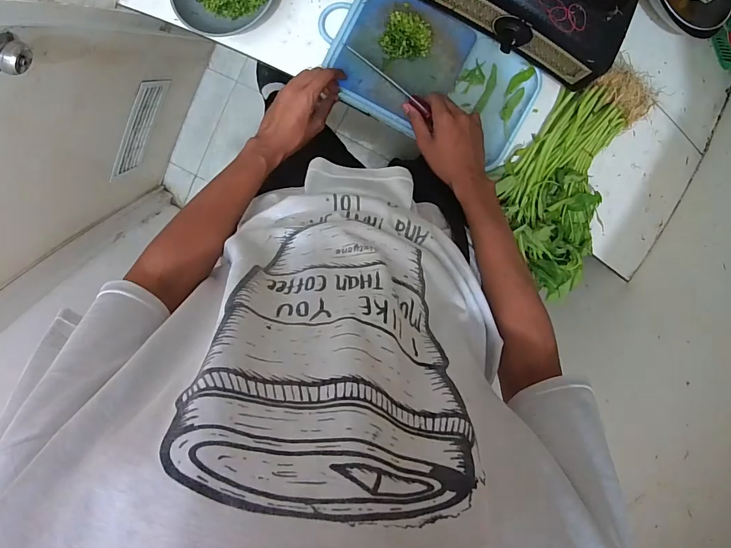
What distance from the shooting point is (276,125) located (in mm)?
512

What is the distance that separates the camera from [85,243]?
1029 millimetres

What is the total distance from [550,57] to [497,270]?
319 mm

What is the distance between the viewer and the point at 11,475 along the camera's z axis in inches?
5.78

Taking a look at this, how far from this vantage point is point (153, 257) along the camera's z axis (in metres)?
0.371

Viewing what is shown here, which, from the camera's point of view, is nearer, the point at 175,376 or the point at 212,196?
the point at 175,376

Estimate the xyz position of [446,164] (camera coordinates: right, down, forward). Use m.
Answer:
(0.108, -0.138, 0.530)

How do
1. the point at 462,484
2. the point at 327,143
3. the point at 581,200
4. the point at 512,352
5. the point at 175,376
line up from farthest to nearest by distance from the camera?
the point at 327,143
the point at 581,200
the point at 512,352
the point at 175,376
the point at 462,484

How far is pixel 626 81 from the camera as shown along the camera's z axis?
0.510m

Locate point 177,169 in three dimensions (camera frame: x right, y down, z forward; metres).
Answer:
(-0.710, -0.396, 1.468)

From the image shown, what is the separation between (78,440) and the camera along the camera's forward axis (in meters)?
0.183

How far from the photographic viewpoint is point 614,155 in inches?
25.09

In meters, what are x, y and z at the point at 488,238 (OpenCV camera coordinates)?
(0.147, -0.040, 0.488)

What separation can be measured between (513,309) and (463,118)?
0.256 meters

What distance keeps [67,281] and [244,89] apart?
2.854 ft

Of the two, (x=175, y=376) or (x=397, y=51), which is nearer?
(x=175, y=376)

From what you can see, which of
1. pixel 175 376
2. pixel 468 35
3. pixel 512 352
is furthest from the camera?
pixel 468 35

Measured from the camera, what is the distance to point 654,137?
620 mm

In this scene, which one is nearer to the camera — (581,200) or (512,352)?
(512,352)

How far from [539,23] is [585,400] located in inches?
17.70

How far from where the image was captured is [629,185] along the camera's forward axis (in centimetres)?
66.0

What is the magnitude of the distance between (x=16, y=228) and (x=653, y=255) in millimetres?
1340

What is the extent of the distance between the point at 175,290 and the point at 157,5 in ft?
1.648
